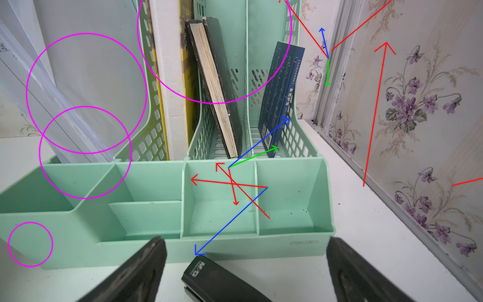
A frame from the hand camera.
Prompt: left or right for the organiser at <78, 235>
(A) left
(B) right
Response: A

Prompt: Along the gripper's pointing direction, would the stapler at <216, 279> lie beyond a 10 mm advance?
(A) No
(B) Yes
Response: B

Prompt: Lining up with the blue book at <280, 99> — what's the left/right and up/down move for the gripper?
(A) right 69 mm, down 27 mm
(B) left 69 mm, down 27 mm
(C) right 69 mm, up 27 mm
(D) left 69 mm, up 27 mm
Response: C

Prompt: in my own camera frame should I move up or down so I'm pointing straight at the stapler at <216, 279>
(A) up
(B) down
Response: B

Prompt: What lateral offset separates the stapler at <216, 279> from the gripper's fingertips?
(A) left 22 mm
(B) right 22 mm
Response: A

